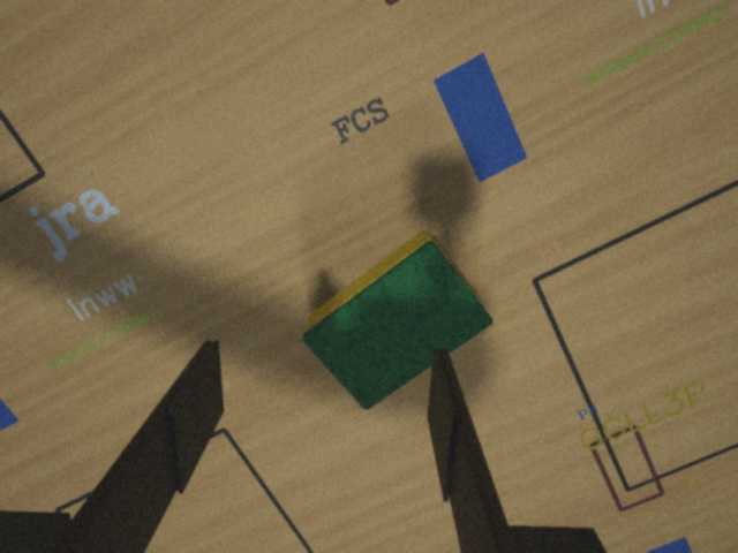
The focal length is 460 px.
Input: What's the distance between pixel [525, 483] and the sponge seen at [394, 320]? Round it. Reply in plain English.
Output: Roughly 0.17 m.
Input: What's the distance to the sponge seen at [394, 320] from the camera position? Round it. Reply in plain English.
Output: I'd say 0.25 m.
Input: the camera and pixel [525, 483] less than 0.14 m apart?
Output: no
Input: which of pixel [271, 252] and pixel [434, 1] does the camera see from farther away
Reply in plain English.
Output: Pixel [271, 252] is deeper.
